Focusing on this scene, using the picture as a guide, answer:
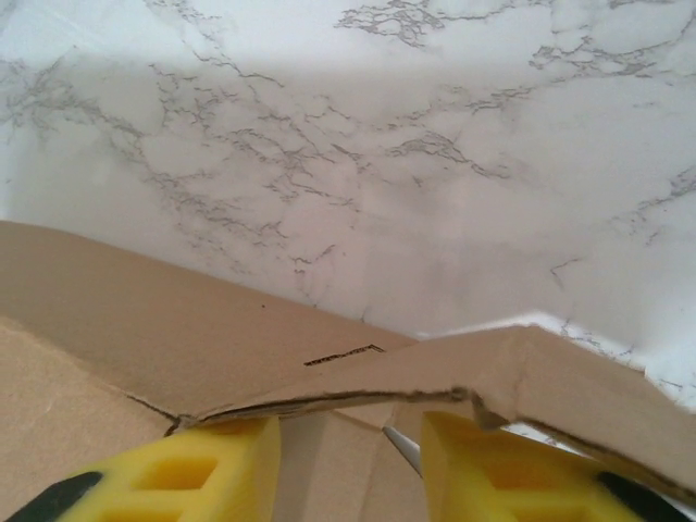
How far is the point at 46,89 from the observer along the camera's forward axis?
36.5 cm

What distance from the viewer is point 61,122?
35.4cm

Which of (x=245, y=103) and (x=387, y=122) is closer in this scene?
(x=387, y=122)

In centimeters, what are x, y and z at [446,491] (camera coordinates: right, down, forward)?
(1.7, 3.8, 7.2)

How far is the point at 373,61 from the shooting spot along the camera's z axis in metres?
0.25

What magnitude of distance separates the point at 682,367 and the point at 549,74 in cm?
14.8

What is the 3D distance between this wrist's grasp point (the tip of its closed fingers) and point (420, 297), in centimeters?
14.1

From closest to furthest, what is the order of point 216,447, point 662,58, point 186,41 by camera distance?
1. point 216,447
2. point 662,58
3. point 186,41

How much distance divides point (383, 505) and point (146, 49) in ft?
1.15

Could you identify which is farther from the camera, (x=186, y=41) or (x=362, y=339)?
(x=186, y=41)

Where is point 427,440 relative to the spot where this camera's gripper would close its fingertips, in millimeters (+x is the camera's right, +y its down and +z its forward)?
(16, -1, -7)

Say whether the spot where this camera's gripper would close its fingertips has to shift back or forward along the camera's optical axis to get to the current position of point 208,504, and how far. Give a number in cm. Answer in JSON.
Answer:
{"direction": "back", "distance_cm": 3.7}

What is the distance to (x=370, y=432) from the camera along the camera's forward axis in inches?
8.95

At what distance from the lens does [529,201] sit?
210 mm

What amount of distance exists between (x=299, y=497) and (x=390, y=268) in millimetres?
135

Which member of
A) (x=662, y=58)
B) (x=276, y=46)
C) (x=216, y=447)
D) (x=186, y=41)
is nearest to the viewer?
(x=216, y=447)

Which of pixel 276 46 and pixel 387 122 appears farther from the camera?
pixel 276 46

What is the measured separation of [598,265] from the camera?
197mm

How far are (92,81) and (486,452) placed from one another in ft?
1.31

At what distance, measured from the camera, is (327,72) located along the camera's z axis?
25.9 cm

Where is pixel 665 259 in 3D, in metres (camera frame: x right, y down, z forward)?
(0.140, -0.002, 0.187)

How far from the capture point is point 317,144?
25.9cm

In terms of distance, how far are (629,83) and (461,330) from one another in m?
0.14

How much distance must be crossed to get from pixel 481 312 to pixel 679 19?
0.524 feet

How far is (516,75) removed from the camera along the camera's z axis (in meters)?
0.22

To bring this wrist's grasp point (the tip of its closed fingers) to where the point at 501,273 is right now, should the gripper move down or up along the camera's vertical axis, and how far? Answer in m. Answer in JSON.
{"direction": "up", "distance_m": 0.032}

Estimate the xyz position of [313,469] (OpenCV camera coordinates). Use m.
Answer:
(-0.019, 0.113, 0.235)
